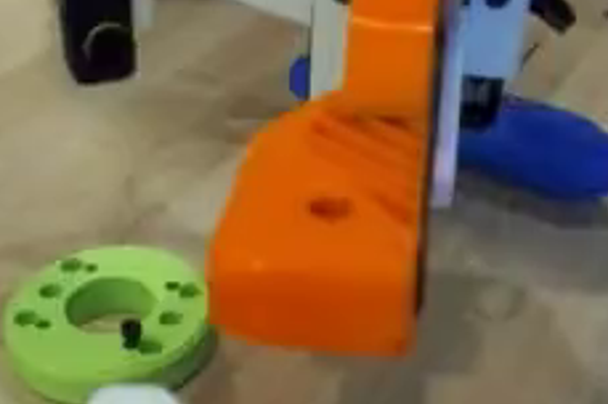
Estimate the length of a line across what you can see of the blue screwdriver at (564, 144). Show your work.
Actual size ≈ 4.7 cm
Edge pixels: (546, 198), (575, 112)
Size in the image = √((575 − 546)² + (198 − 112)²) = 91 px
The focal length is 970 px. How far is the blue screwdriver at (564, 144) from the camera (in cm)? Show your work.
Distance from the camera = focal length × actual size / size in the image = 970 × 4.7 / 91 = 50.1 cm
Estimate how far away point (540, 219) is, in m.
0.515
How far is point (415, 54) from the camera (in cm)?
21.4
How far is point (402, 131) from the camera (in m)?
0.208
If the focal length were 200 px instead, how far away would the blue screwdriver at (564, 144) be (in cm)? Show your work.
Distance from the camera = focal length × actual size / size in the image = 200 × 4.7 / 91 = 10.3 cm
